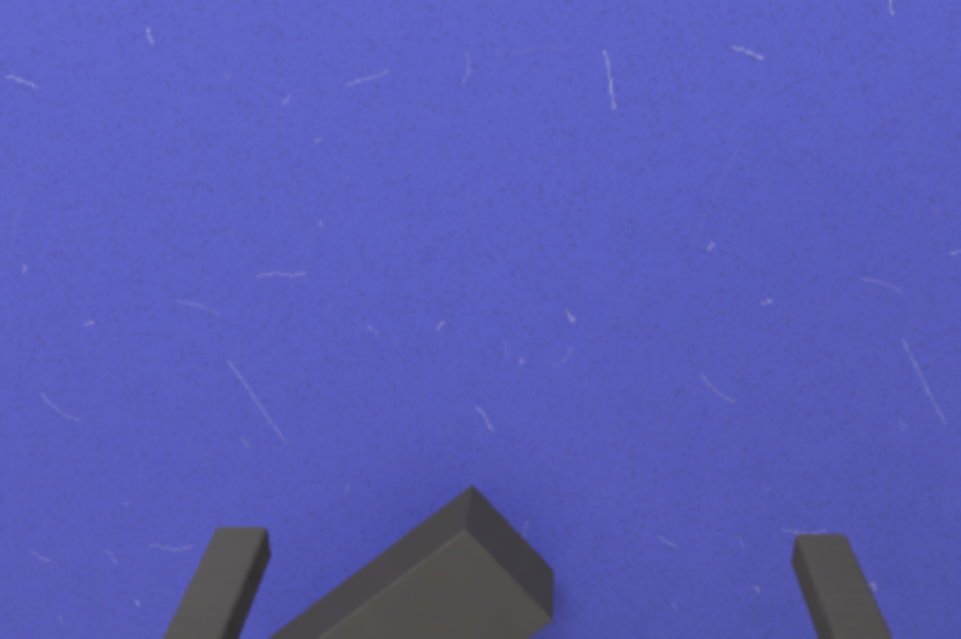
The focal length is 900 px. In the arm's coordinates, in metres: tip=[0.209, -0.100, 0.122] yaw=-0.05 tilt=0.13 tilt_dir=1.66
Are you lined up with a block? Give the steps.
Block: pixel (440, 583)
Going straight down, the gripper lands at: (542, 298)
Error right in the image ≈ -0.032 m
Error up in the image ≈ -0.089 m
Image right, in the arm's axes = (cos(yaw), sin(yaw)) = (cos(-0.05), sin(-0.05)) = (0.999, -0.050)
Image up, in the arm's axes = (-sin(yaw), cos(yaw)) = (0.050, 0.999)
Move = error right × image right + error up × image up = -0.032 × (0.999, -0.050) + (-0.089) × (0.050, 0.999) = (-0.036, -0.087) m
New position = tip + move = (0.209, -0.100) + (-0.036, -0.087) = (0.173, -0.187) m
Length of the move = √((-0.036)² + (-0.087)²) = 0.094 m
Lined up (within 0.02 m)? 0.094 ≥ 0.02, so no
